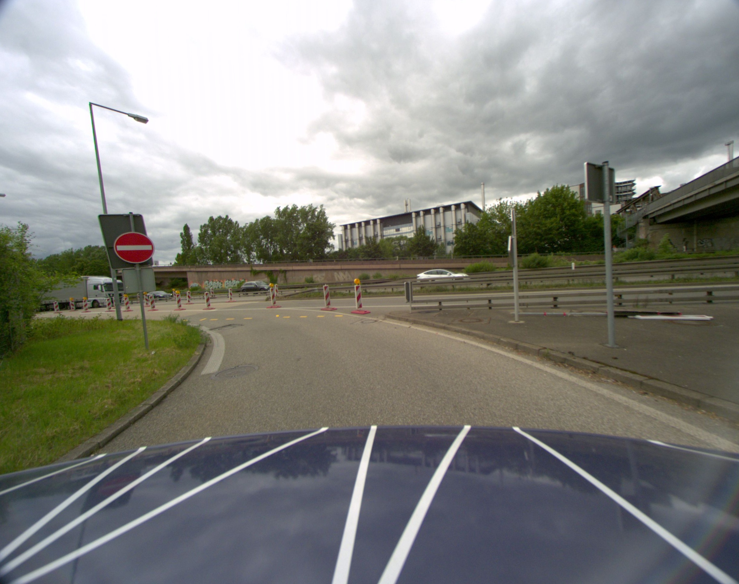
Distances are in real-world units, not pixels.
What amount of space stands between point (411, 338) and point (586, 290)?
11.3 metres

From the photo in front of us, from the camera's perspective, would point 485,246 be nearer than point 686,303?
No

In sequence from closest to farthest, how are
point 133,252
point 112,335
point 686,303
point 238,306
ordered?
1. point 133,252
2. point 686,303
3. point 112,335
4. point 238,306

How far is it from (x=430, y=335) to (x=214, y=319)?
501 inches

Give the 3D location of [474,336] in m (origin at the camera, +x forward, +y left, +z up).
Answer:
(6.52, -2.50, -1.06)

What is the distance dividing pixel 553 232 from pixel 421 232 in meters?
20.7

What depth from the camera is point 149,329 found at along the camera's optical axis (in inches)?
464

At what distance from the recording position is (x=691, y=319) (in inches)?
258

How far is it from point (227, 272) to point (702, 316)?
63.5m

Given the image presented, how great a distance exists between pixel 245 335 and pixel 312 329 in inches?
101

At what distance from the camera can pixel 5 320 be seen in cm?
545

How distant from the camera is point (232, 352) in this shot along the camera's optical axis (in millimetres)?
7765

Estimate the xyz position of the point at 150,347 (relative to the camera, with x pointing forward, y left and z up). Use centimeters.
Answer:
(760, 590, -149)

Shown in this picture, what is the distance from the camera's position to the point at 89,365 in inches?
240

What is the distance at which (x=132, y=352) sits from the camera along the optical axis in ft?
24.4

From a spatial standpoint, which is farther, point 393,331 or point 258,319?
point 258,319

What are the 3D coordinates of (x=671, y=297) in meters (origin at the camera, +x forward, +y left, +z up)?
(8.42, -9.40, -0.17)

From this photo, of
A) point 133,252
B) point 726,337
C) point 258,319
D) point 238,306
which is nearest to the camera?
point 726,337

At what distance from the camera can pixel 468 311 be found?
10.6 meters

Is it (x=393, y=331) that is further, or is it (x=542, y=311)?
(x=542, y=311)

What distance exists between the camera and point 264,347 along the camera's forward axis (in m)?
8.03

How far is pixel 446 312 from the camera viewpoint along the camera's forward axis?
11.3 m

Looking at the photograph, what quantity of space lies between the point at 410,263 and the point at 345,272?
11.3 m
